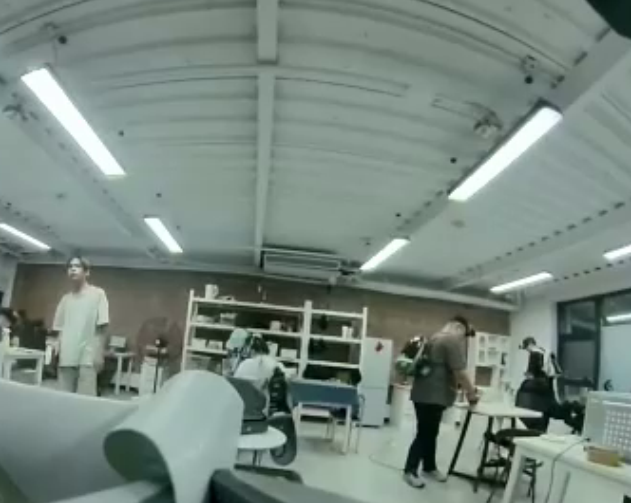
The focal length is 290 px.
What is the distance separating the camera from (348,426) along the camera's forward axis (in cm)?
301.4

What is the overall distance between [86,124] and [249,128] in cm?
127.6

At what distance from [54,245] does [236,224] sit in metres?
3.46

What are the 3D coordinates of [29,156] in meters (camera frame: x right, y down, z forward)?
(-2.855, -1.273, 2.127)

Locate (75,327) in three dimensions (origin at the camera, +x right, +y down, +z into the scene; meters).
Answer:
(-1.850, 0.517, 1.660)

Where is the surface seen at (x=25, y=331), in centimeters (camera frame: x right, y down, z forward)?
(-362.6, 82.4, 232.6)

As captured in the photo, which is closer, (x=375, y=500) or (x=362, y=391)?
(x=375, y=500)

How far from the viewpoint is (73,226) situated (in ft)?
12.64

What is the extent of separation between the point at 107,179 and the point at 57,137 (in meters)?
0.83

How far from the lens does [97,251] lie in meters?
4.52

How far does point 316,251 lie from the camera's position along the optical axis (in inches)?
199.65

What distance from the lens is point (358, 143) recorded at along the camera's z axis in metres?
2.62

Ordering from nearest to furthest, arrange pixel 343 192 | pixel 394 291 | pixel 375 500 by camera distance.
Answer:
pixel 375 500 → pixel 343 192 → pixel 394 291

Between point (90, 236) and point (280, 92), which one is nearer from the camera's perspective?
point (280, 92)

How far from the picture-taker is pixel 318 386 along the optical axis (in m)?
3.04

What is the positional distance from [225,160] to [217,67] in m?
1.20

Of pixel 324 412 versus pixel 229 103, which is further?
pixel 324 412

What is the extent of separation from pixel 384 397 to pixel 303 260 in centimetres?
269.0

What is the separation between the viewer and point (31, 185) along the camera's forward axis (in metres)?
2.58

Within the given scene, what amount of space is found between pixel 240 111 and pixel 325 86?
66.5cm

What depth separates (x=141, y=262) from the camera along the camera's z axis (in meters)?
4.66

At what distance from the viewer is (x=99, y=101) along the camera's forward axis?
1825mm

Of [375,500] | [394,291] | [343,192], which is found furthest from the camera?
[394,291]
